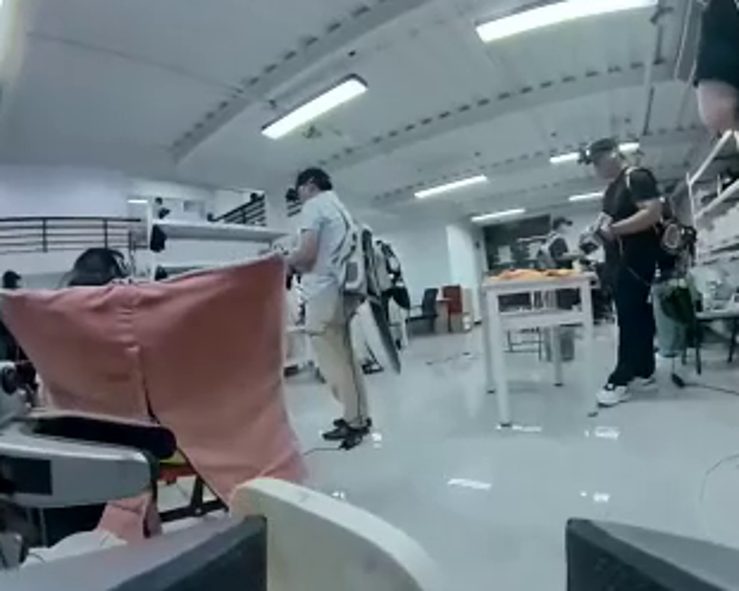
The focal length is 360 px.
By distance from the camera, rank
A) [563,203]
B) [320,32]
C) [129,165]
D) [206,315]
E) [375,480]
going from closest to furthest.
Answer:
[206,315] < [375,480] < [320,32] < [129,165] < [563,203]

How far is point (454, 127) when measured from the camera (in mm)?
4142

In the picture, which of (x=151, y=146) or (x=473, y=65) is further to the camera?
(x=151, y=146)

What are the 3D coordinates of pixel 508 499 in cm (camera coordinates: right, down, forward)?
(48.2, 71.1, 107.1)

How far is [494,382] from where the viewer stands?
2664 millimetres

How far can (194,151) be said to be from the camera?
152.78 inches

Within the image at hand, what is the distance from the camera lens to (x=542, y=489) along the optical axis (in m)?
1.084

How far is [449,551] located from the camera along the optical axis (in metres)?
0.861

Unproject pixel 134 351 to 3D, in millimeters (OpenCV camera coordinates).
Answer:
(-446, 93, 626)

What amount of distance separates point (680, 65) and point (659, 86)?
0.848m

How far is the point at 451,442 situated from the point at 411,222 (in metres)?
4.154

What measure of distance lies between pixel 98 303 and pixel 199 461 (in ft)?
1.276

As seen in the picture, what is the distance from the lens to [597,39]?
260.6 cm

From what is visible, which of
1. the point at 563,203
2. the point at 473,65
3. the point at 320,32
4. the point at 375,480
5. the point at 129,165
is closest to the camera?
the point at 375,480

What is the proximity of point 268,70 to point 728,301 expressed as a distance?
431.3cm

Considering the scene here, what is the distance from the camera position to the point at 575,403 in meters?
1.923

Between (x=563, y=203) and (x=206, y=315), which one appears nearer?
(x=206, y=315)

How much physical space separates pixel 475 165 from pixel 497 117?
129.7 cm

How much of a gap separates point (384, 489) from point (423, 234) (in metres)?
4.405

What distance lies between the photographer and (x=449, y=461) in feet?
4.838

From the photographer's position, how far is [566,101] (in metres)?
3.643

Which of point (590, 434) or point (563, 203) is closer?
point (590, 434)

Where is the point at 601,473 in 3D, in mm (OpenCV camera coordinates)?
(880, 661, 1088)
